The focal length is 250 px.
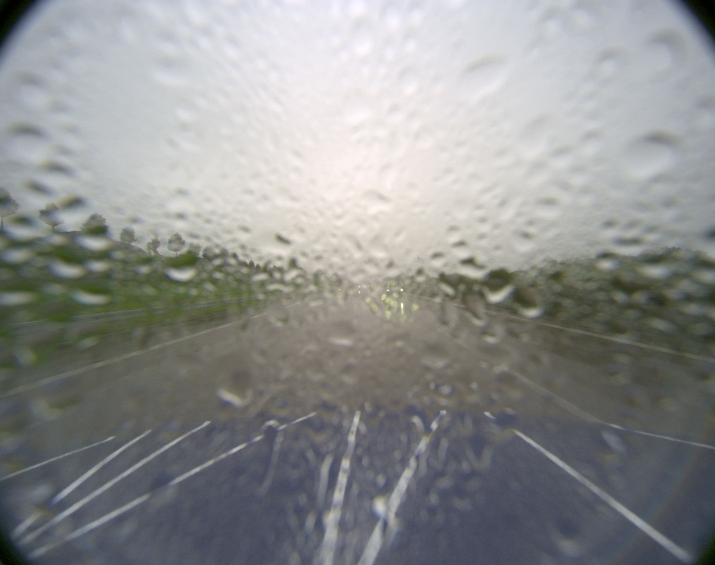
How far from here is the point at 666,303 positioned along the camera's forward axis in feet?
20.8

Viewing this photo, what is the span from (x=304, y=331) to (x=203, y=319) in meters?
7.31

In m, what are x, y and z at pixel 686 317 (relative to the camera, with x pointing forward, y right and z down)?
(5.86, 7.64, 0.75)

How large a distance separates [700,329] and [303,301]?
2210cm

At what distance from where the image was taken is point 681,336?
5.86 meters

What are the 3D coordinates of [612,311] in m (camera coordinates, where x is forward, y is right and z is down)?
(7.58, 7.65, 0.78)

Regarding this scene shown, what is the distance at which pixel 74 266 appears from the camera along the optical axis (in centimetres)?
2674

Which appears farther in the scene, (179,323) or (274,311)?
(274,311)

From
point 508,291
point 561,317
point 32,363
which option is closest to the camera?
point 32,363

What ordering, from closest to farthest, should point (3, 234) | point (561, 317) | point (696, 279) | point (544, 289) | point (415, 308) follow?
1. point (696, 279)
2. point (561, 317)
3. point (544, 289)
4. point (415, 308)
5. point (3, 234)

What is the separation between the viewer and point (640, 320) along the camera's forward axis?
6.78m

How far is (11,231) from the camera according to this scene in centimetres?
2788

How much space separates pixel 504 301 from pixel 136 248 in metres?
67.5

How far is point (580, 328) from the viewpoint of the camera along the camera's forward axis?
807 cm

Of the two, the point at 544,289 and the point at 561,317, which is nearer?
the point at 561,317

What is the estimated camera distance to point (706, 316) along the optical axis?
5676mm

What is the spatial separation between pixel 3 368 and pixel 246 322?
6302mm

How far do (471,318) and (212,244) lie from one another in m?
68.4

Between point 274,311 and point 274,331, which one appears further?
point 274,311

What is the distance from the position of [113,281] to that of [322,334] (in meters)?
33.1

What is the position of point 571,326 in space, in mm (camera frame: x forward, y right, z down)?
(8497, 7198, 1394)

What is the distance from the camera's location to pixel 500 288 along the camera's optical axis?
587 inches

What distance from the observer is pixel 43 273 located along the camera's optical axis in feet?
73.8
